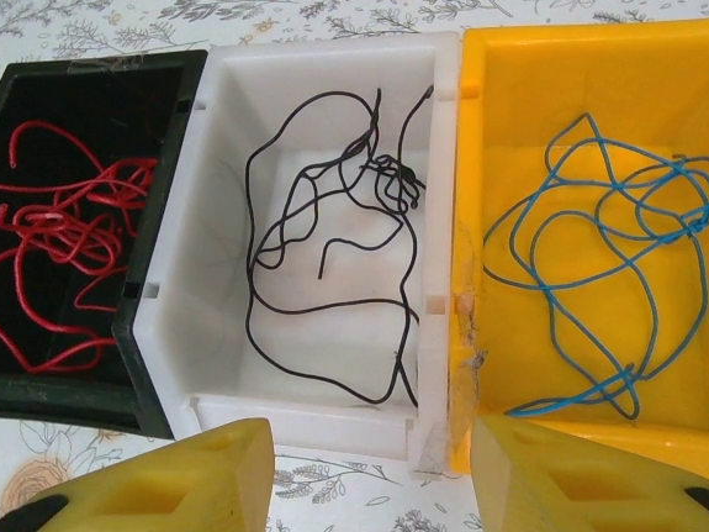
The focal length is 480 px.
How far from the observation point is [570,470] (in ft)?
0.234

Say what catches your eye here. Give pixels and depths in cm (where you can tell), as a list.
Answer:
- blue cable (609,243)
- yellow bin (523,96): 22.1 cm
- black cable (339,240)
- black bin (167,145): 21.8 cm
- white bin (216,317): 22.6 cm

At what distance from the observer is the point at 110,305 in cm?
28.3

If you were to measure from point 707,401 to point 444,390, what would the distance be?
0.126m

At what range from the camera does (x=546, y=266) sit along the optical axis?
0.777 ft

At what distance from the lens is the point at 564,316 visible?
8.96 inches

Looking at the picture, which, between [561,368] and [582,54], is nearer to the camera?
[582,54]

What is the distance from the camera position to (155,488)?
7.3cm

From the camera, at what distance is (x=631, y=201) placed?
22.2 centimetres

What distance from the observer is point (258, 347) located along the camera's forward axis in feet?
0.833

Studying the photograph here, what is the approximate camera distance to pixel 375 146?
0.251m

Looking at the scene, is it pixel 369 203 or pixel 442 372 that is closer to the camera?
pixel 442 372

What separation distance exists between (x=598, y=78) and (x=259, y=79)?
15.5 centimetres

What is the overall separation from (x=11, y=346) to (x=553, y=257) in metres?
0.278

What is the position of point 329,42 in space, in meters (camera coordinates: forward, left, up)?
(0.220, 0.011, 0.103)

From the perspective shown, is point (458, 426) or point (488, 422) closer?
point (488, 422)

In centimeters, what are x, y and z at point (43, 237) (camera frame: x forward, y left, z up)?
(26.0, 16.7, 1.5)

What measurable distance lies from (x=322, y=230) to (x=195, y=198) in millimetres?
79
